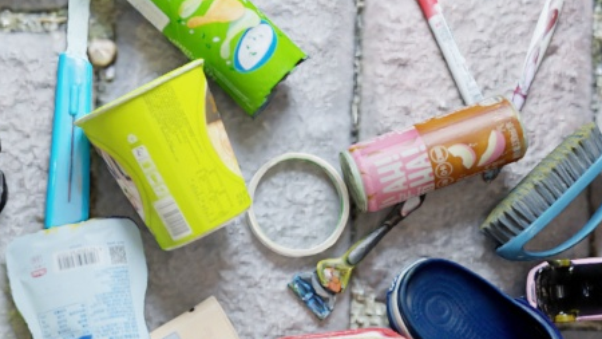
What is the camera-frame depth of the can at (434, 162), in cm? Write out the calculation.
Opposite edges: (346, 184), (523, 124)
Actual size across the view ~ 15.3 cm
Size in pixels = sqrt((523 - 346)**2 + (184 - 124)**2) = 187 px
Focal length ~ 1230 px
Depth = focal length * actual size / size in pixels = 1230 * 15.3 / 187 = 100.6 cm
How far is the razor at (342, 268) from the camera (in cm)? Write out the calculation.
Opposite edges: (423, 195), (319, 320)
Actual size across the view ~ 13.4 cm
Size in pixels = sqrt((423 - 319)**2 + (320 - 195)**2) = 163 px
Depth = focal length * actual size / size in pixels = 1230 * 13.4 / 163 = 101.1 cm
